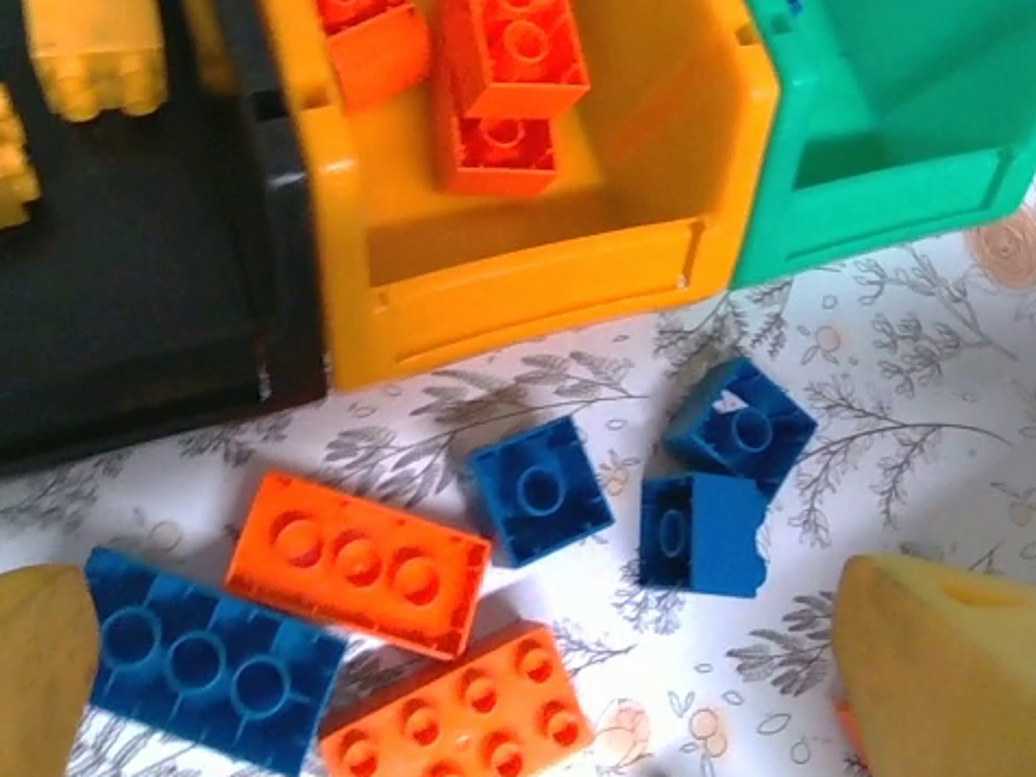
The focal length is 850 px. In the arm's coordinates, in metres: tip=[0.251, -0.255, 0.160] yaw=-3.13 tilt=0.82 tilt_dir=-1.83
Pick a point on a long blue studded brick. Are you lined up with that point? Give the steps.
Long blue studded brick: pixel (214, 669)
Where the gripper would land if it went straight down: (314, 590)
Offset right in the image: about -0.024 m
Offset up in the image: about -0.018 m
Image right, in the arm's axes = (cos(yaw), sin(yaw)) = (cos(-3.13), sin(-3.13)) = (-1.000, -0.012)
Image up, in the arm's axes = (-sin(yaw), cos(yaw)) = (0.012, -1.000)
Move = offset right * image right + offset up * image up = -0.024 * (-1.000, -0.012) + (-0.018) * (0.012, -1.000) = (0.024, 0.018) m
New position = tip + move = (0.251, -0.255) + (0.024, 0.018) = (0.275, -0.237) m
Length of the move = sqrt(0.024^2 + 0.018^2) = 0.030 m
Lined up (within 0.02 m)? 0.030 >= 0.02, so no
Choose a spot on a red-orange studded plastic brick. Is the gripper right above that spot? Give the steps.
Red-orange studded plastic brick: pixel (331, 558)
Where the gripper would land if it went straight down: (314, 590)
Offset right in the image: about 0.004 m
Offset up in the image: about 0.008 m
Image right, in the arm's axes = (cos(yaw), sin(yaw)) = (cos(-3.13), sin(-3.13)) = (-1.000, -0.012)
Image up, in the arm's axes = (-sin(yaw), cos(yaw)) = (0.012, -1.000)
Move = offset right * image right + offset up * image up = 0.004 * (-1.000, -0.012) + 0.008 * (0.012, -1.000) = (-0.004, -0.008) m
New position = tip + move = (0.251, -0.255) + (-0.004, -0.008) = (0.247, -0.263) m
Length of the move = sqrt((-0.004)^2 + (-0.008)^2) = 0.009 m
Lined up (within 0.02 m)? 0.009 < 0.02, so yes
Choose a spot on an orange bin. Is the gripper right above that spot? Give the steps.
Orange bin: pixel (436, 277)
Where the gripper would land if it went straight down: (314, 590)
Offset right in the image: about 0.022 m
Offset up in the image: about 0.073 m
Image right, in the arm's axes = (cos(yaw), sin(yaw)) = (cos(-3.13), sin(-3.13)) = (-1.000, -0.012)
Image up, in the arm's axes = (-sin(yaw), cos(yaw)) = (0.012, -1.000)
Move = offset right * image right + offset up * image up = 0.022 * (-1.000, -0.012) + 0.073 * (0.012, -1.000) = (-0.021, -0.073) m
New position = tip + move = (0.251, -0.255) + (-0.021, -0.073) = (0.230, -0.328) m
Length of the move = sqrt((-0.021)^2 + (-0.073)^2) = 0.076 m
Lined up (within 0.02 m)? 0.076 >= 0.02, so no
